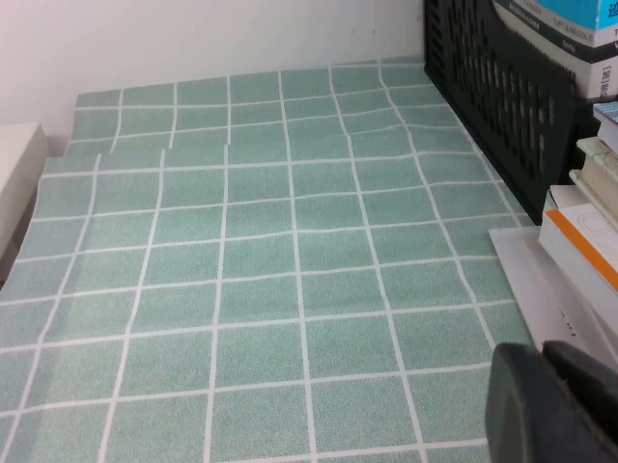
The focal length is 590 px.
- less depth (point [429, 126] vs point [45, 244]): point [45, 244]
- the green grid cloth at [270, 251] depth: 38.2 cm
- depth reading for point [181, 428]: 28.8 cm
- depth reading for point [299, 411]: 29.1 cm
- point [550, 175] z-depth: 35.9 cm
